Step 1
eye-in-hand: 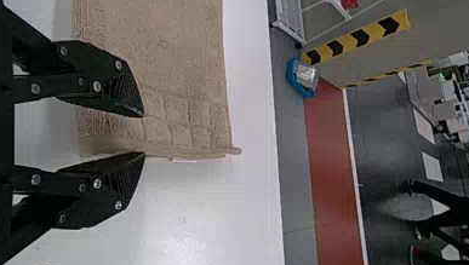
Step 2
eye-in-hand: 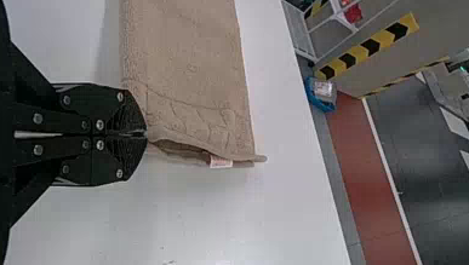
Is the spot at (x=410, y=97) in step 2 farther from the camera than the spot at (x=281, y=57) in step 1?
yes
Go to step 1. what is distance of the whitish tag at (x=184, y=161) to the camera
0.27 meters
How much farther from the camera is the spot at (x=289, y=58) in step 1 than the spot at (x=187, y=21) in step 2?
1.80 meters
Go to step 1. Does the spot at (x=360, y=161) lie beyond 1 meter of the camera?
yes
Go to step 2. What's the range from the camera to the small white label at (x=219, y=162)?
0.28 meters
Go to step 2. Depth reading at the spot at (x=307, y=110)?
0.45 meters
